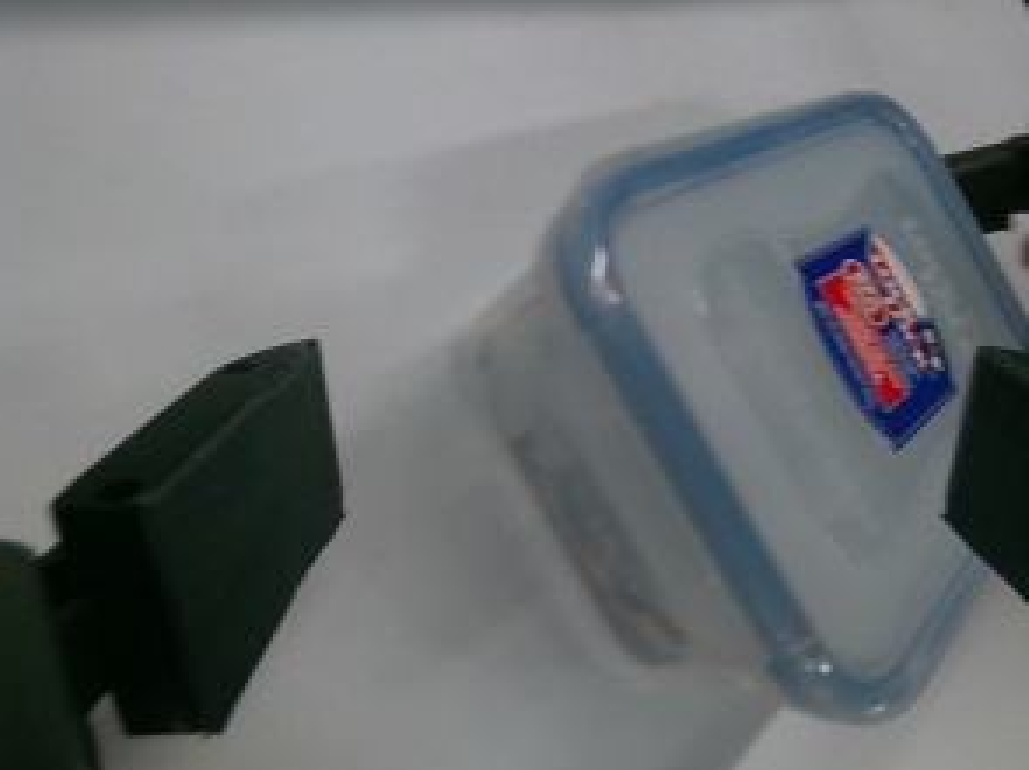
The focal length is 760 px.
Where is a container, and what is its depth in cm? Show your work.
Pixel: (750, 313)
Endpoints: (644, 154), (923, 683)
Size in the image = √((923 - 644)² + (683 - 154)²) = 598 px
Actual size ≈ 9.0 cm
Depth = focal length · actual size / size in the image = 760 · 9.0 / 598 = 11.4 cm
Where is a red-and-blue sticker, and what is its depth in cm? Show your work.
Pixel: (869, 313)
Endpoints: (833, 248), (926, 417)
Size in the image = √((926 - 833)² + (417 - 248)²) = 193 px
Actual size ≈ 3.4 cm
Depth = focal length · actual size / size in the image = 760 · 3.4 / 193 = 13.4 cm
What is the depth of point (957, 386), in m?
0.144
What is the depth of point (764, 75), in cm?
24.7
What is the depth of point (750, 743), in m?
0.157
